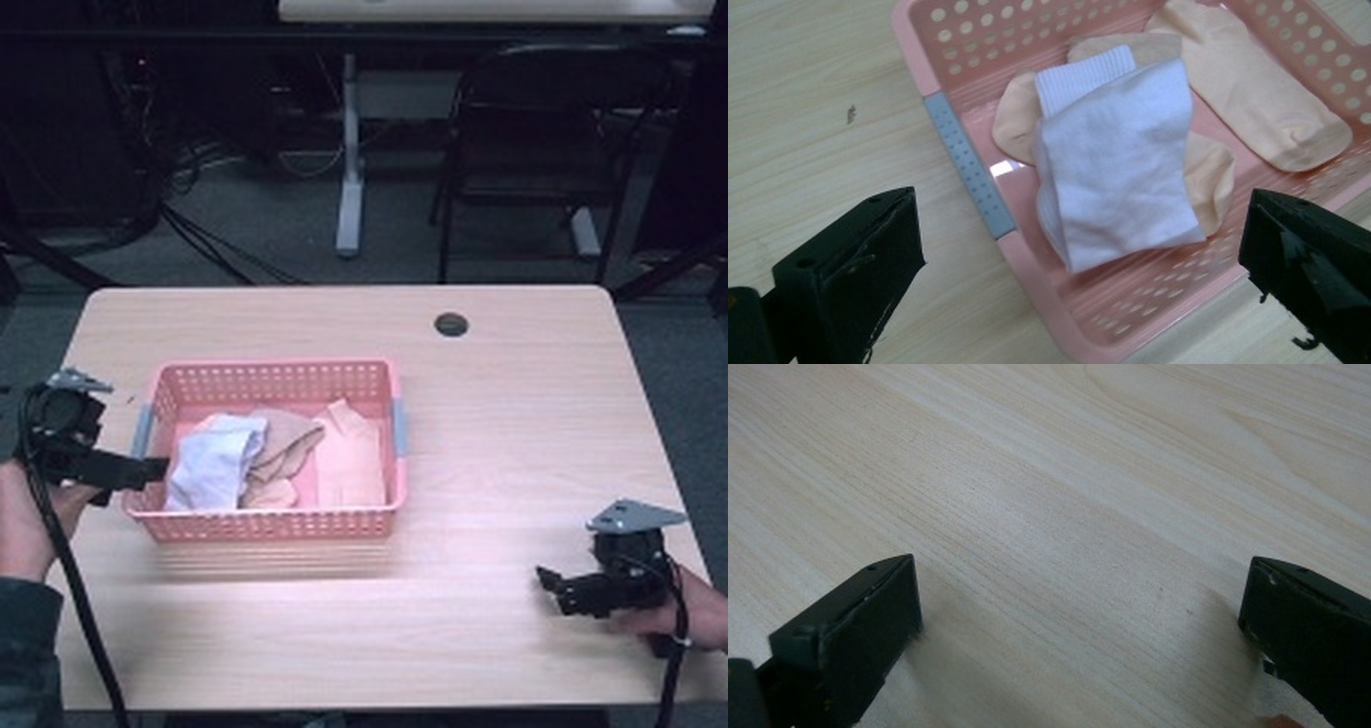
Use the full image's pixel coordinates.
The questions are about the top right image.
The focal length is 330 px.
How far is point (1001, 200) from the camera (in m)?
0.147
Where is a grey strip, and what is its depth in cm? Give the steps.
Location: (971, 165)
Endpoints: (958, 169), (979, 158)
Apparent size = √((979 − 958)² + (169 − 158)²) = 24 px
Real size ≈ 1.1 cm
Depth = focal length × real size ÷ apparent size = 330 × 1.1 ÷ 24 = 15.1 cm
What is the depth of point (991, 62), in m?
0.252
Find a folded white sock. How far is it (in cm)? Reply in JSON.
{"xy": [1118, 175], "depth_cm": 18.4}
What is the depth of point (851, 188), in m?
0.231
